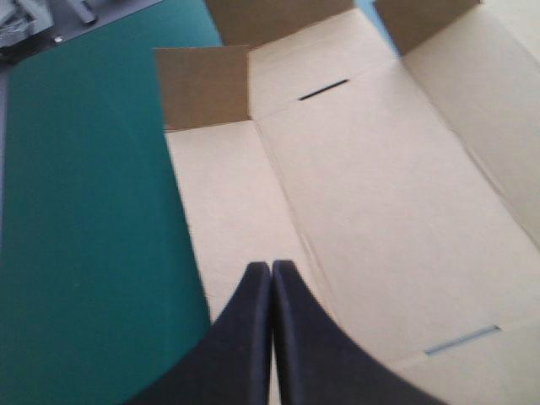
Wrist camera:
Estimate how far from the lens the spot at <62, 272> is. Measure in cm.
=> The spot at <62, 272> appears at a camera distance of 44.9 centimeters.
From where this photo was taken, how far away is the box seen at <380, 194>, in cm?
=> Measured from the camera, the box seen at <380, 194> is 39.2 centimeters away.
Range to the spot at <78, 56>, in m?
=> From where the picture was taken, the spot at <78, 56> is about 0.619 meters away.
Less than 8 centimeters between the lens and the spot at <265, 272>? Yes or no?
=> no
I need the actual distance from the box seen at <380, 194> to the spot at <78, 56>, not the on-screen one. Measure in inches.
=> The direct distance between the box seen at <380, 194> and the spot at <78, 56> works out to 19.1 inches.
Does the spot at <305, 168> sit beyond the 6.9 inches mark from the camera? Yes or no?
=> yes
